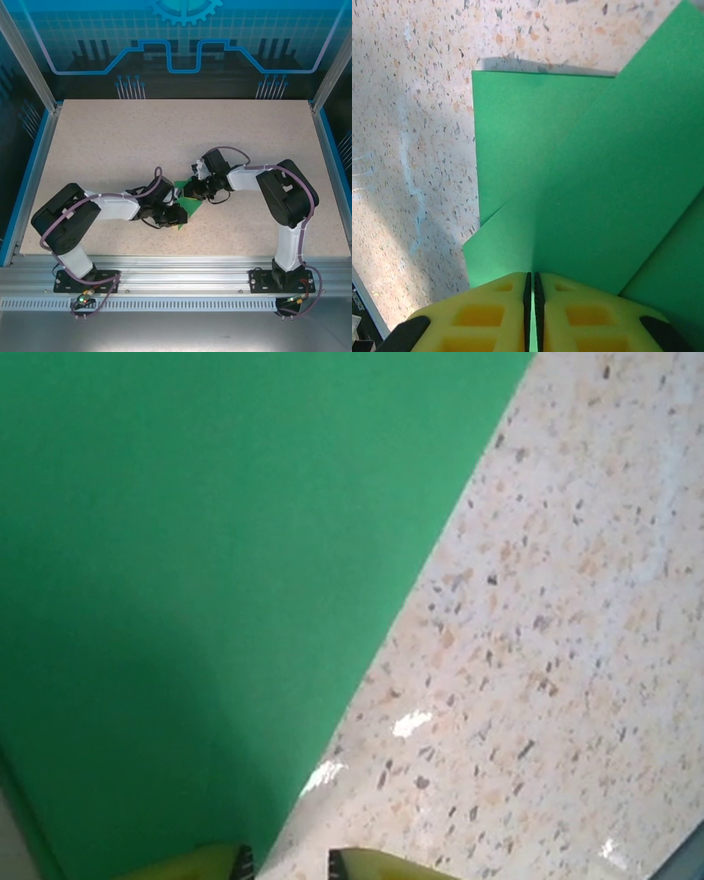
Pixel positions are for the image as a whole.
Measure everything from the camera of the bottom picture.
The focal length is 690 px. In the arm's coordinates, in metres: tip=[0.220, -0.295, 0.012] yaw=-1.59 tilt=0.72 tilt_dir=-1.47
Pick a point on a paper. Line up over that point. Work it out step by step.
Paper: pixel (191, 505)
Going straight down, the gripper lands at: (265, 860)
Offset right in the image ≈ -0.009 m
Offset up in the image ≈ 0.052 m
Image right, in the arm's axes = (cos(yaw), sin(yaw)) = (cos(-1.59), sin(-1.59)) = (-0.019, -1.000)
Image up, in the arm's axes = (-sin(yaw), cos(yaw)) = (1.000, -0.019)
Move = offset right · image right + offset up · image up = -0.009 · (-0.019, -1.000) + 0.052 · (1.000, -0.019) = (0.052, 0.008) m
New position = tip + move = (0.220, -0.295) + (0.052, 0.008) = (0.272, -0.287) m
Distance to move = √(0.052² + 0.008²) = 0.053 m
Lined up before the move (within 0.02 m)? 0.053 ≥ 0.02, so no
